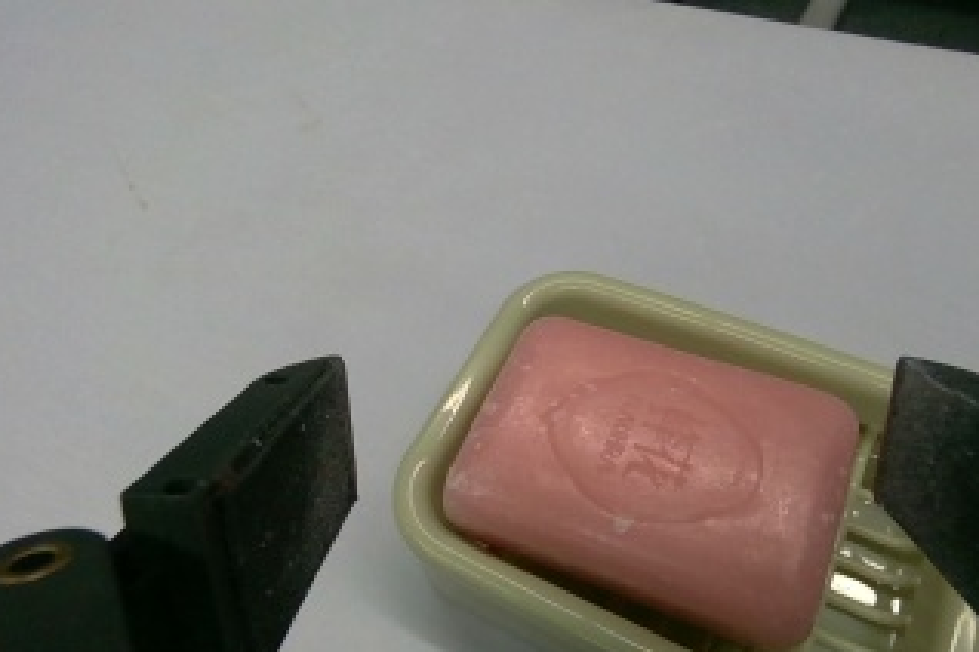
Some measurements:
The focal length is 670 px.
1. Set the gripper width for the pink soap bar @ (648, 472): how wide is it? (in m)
0.051 m.
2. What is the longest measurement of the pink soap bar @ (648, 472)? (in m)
0.074 m.
